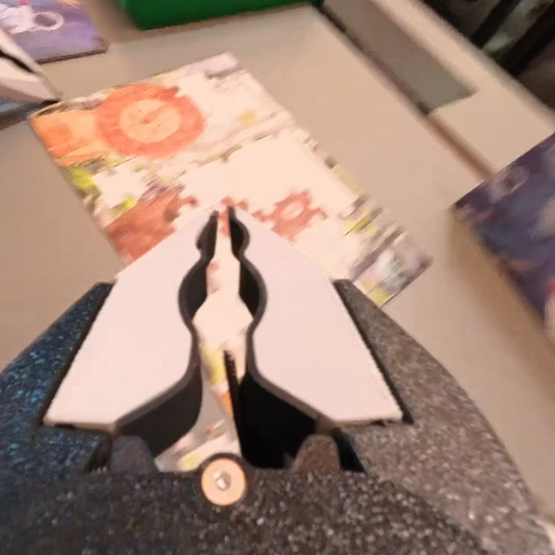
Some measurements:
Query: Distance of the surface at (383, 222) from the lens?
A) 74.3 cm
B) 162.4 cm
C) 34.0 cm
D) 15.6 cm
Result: C
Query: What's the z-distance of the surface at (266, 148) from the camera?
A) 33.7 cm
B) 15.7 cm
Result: A
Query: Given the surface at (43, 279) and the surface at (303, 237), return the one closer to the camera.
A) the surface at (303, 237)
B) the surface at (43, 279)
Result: B
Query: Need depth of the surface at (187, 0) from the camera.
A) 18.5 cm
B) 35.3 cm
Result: B
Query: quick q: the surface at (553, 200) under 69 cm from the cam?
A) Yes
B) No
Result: A
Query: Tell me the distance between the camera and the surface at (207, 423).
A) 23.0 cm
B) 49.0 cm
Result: A
